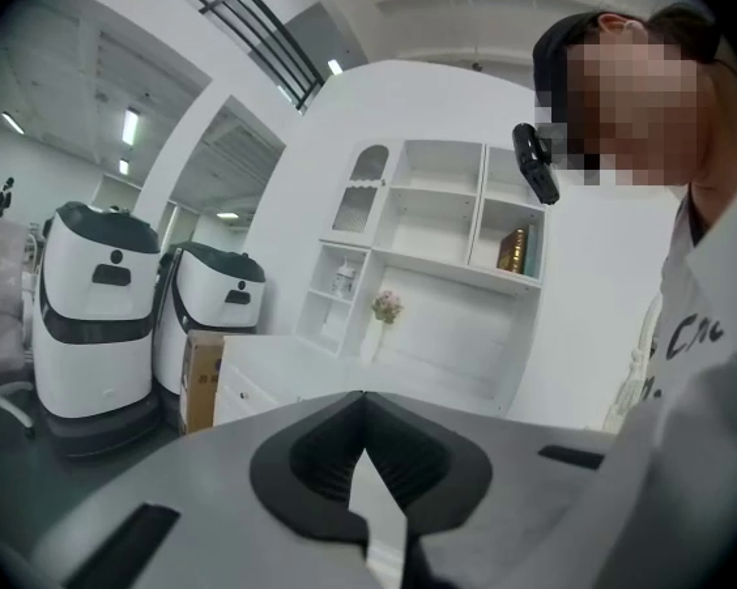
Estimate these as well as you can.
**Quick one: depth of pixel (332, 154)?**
approximately 1415 mm

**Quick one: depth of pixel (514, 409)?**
approximately 742 mm

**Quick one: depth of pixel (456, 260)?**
approximately 953 mm

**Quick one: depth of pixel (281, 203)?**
approximately 1549 mm

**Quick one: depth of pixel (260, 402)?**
approximately 523 mm

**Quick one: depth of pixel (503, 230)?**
approximately 859 mm

